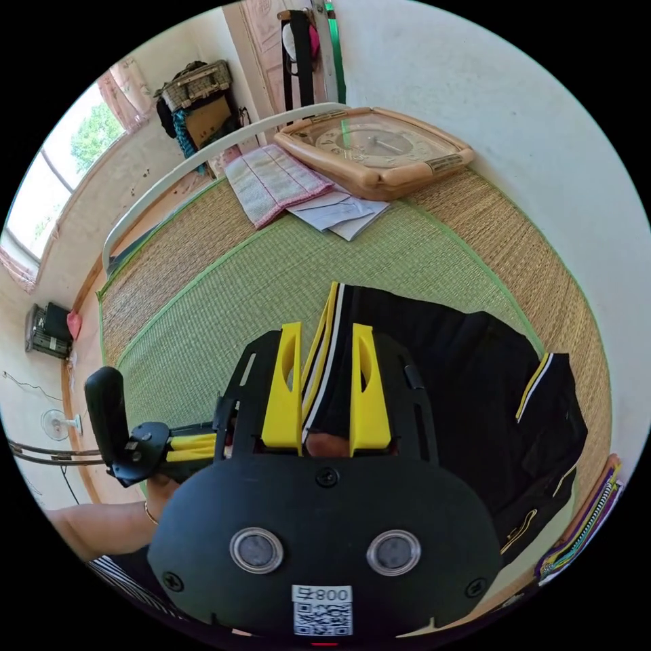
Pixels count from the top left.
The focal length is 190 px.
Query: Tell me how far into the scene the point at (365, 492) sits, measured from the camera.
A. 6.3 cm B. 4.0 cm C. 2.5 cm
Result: B. 4.0 cm
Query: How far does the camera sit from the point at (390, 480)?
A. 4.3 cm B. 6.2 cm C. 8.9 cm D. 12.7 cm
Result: A. 4.3 cm
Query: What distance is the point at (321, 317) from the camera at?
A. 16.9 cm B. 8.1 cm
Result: A. 16.9 cm
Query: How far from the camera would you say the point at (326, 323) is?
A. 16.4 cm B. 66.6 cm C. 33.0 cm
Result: A. 16.4 cm
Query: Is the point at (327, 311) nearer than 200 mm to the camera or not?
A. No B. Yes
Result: B. Yes
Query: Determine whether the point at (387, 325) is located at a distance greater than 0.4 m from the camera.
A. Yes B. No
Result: B. No
